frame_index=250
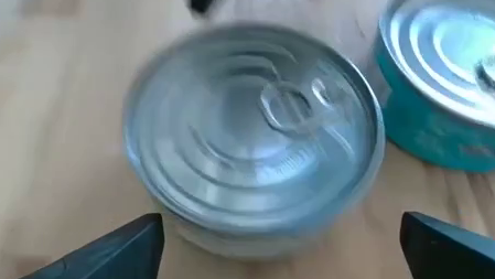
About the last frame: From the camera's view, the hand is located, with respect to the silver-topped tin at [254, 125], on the right.
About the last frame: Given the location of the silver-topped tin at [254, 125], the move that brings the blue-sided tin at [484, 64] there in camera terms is 89 millimeters left, 26 millimeters down and 18 millimeters back.
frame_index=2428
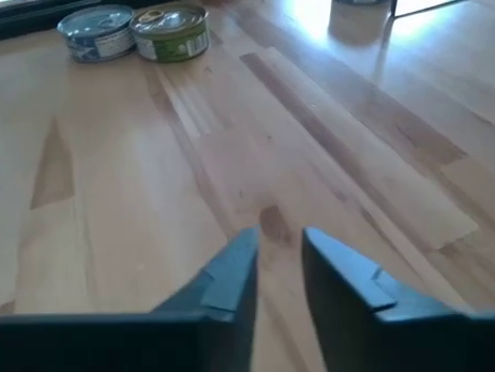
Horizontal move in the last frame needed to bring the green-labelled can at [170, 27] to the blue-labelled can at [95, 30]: left.
